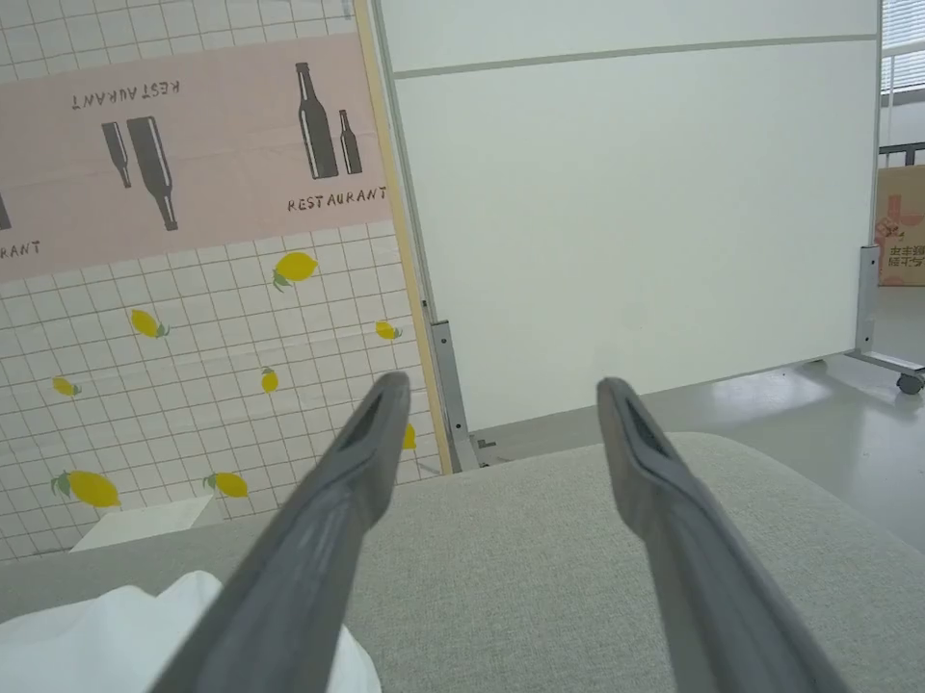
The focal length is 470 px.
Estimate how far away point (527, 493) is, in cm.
41.9
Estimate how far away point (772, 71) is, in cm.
103.5
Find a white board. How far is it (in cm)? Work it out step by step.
Pixel: (642, 184)
Opposite edges: (634, 55), (667, 387)
Span in the image = sqrt((667 - 634)^2 + (387 - 55)^2) = 334 px
Actual span: about 76.4 cm
Distance = focal length * actual span / span in the image = 470 * 76.4 / 334 = 107.5 cm
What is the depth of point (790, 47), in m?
1.028
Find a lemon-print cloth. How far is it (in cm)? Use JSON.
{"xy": [97, 643], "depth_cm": 20.1}
